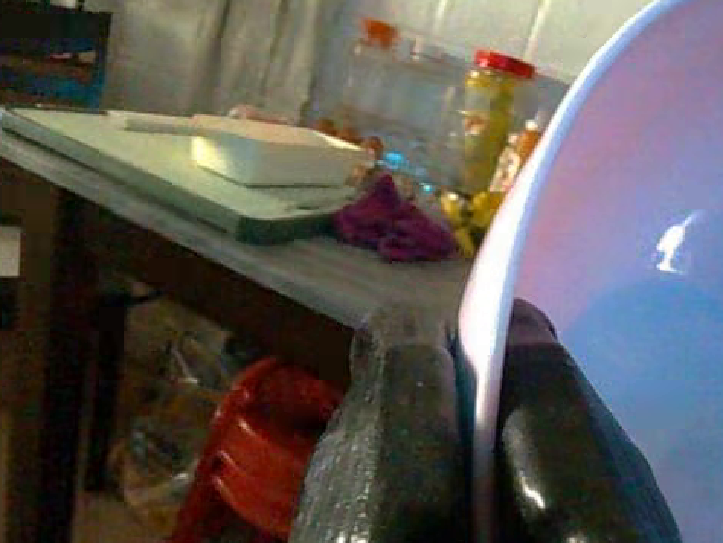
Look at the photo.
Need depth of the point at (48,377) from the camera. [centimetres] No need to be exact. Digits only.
79
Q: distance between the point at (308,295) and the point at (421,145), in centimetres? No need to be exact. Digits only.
64
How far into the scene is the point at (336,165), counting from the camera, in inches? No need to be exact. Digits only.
31
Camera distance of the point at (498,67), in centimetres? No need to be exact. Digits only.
100
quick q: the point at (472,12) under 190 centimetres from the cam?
yep
